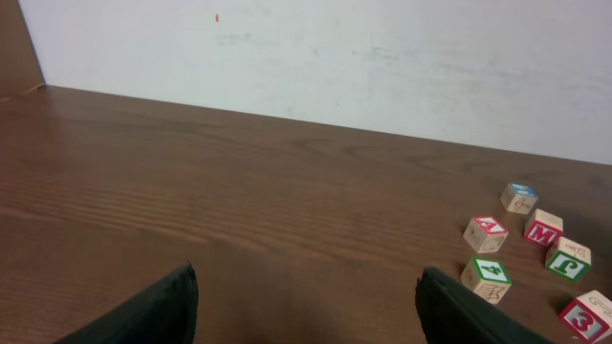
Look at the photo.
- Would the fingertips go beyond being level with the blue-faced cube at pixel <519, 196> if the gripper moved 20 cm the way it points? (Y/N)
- N.
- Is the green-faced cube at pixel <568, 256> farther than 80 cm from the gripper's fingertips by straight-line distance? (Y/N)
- N.
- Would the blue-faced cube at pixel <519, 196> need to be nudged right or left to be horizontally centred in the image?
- Left.
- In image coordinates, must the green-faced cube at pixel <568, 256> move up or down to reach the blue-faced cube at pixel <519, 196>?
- Up.
